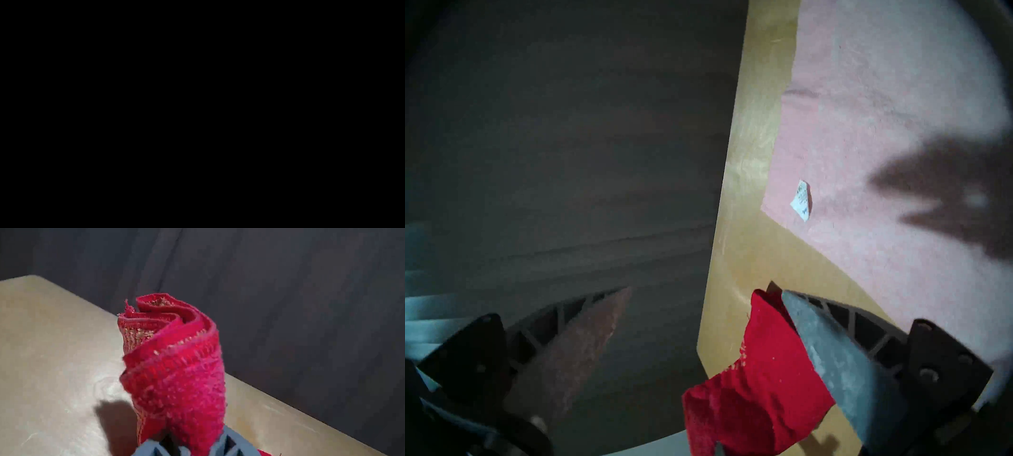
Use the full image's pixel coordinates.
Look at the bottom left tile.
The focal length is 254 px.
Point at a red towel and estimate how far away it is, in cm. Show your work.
Position in the image: (180, 385)
Edges: (123, 388), (225, 384)
Span in the image = sqrt((225 - 123)^2 + (388 - 384)^2) = 102 px
Real span: about 4.2 cm
Depth = focal length * real span / span in the image = 254 * 4.2 / 102 = 10.5 cm
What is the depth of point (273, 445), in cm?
34.4
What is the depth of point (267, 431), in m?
0.367
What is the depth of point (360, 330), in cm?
90.5
